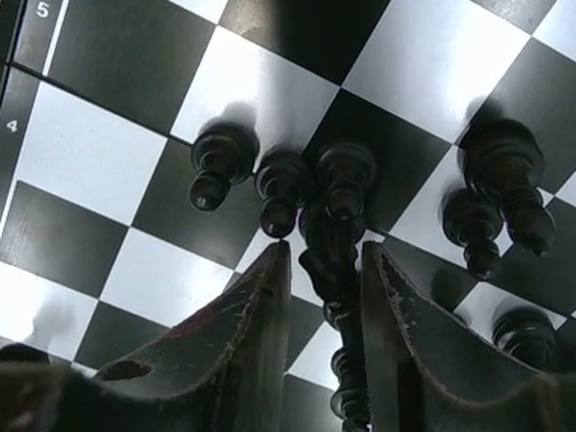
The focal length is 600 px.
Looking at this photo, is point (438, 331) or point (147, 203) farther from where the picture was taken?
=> Point (147, 203)
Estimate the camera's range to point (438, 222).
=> 6.2 in
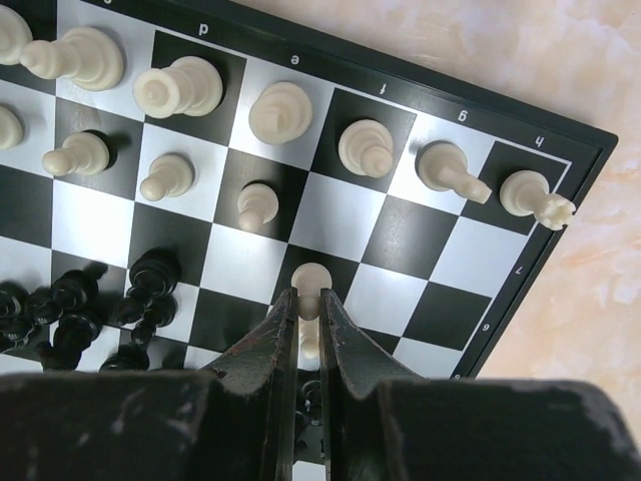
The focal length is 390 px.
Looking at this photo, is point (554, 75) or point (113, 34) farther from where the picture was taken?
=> Point (554, 75)
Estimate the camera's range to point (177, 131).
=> 5.7 in
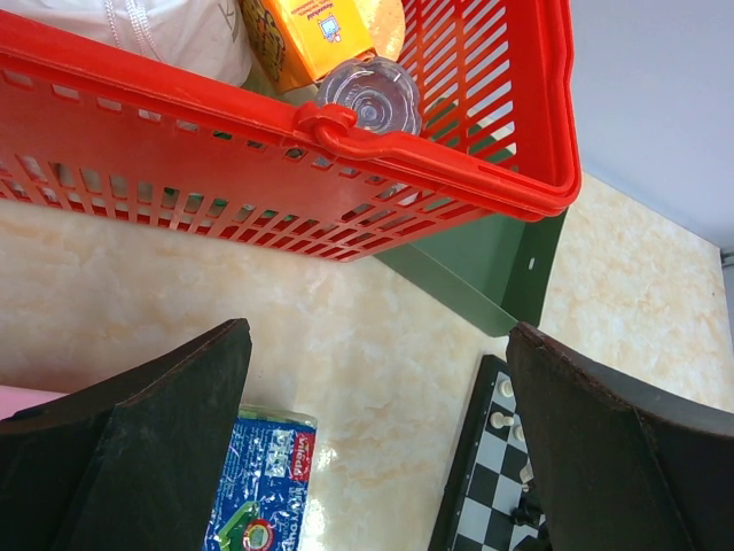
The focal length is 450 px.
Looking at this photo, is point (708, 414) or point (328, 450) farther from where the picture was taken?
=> Point (328, 450)
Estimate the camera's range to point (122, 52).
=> 6.1 in
